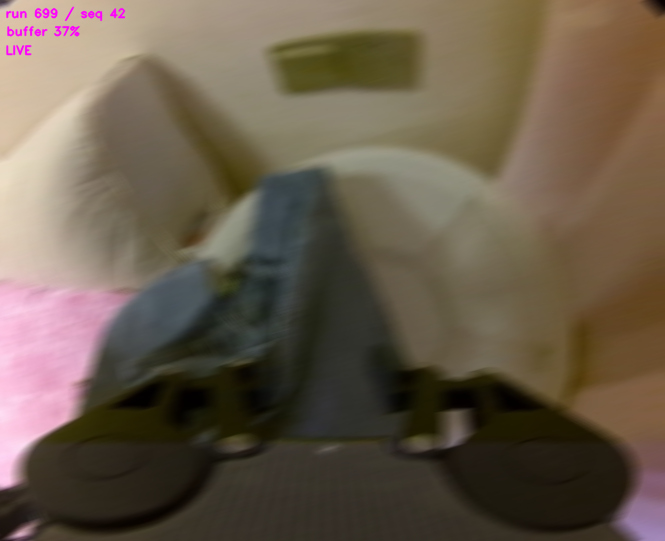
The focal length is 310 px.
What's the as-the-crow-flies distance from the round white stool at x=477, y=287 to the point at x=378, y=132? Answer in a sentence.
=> Going straight from the round white stool at x=477, y=287 to the point at x=378, y=132 covers 269 millimeters.
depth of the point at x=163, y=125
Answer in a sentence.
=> From the viewpoint of this photo, the point at x=163, y=125 is 359 millimeters away.
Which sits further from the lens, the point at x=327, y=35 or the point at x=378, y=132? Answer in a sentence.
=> In terms of distance to the camera, between the point at x=378, y=132 and the point at x=327, y=35 the larger belongs to the point at x=378, y=132.
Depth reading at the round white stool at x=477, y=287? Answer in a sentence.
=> From the look of it, the round white stool at x=477, y=287 is 319 millimeters from the camera.
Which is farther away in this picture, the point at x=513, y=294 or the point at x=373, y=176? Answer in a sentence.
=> Between the point at x=513, y=294 and the point at x=373, y=176, the object deeper in the scene is the point at x=373, y=176.
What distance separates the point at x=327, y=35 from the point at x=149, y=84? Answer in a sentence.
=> The distance of the point at x=327, y=35 from the point at x=149, y=84 is about 247 millimeters.
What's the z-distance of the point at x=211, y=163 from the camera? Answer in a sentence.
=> The point at x=211, y=163 appears at a camera distance of 488 millimeters.
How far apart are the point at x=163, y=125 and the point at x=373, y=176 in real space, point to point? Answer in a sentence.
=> The distance from the point at x=163, y=125 to the point at x=373, y=176 is 314 millimeters.
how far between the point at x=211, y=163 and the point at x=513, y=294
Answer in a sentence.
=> The distance separating the point at x=211, y=163 and the point at x=513, y=294 is roughly 506 millimeters.
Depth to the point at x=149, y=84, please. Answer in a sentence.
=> Seen from the camera, the point at x=149, y=84 lies at a depth of 306 millimeters.
